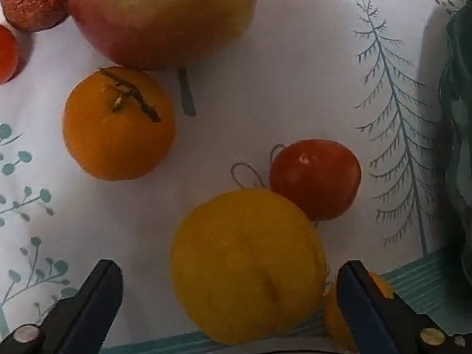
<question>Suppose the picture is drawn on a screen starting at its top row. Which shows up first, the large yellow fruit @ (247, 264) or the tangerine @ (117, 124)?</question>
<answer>The tangerine</answer>
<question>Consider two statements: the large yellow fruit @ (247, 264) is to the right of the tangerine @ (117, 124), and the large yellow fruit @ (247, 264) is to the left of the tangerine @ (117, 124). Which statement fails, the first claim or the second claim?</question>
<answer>The second claim</answer>
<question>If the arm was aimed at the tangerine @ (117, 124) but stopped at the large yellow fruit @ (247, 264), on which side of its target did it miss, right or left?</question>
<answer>Right</answer>
